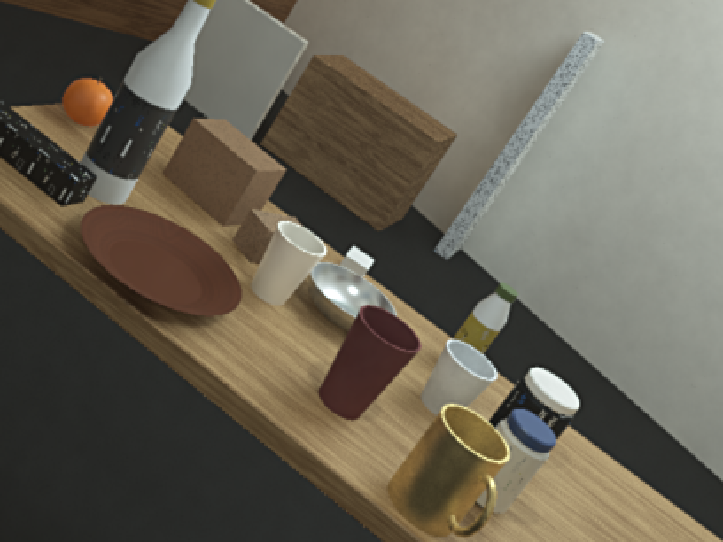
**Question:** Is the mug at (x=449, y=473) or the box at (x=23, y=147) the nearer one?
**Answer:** The mug.

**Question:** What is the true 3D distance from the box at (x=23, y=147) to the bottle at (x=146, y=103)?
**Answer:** About 15.8 cm.

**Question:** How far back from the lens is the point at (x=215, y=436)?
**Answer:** About 209.1 cm.

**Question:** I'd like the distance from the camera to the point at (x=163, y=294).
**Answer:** About 113.7 cm.

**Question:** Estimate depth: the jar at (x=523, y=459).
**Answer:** About 111.6 cm.

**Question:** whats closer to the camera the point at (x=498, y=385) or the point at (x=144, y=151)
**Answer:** The point at (x=144, y=151).

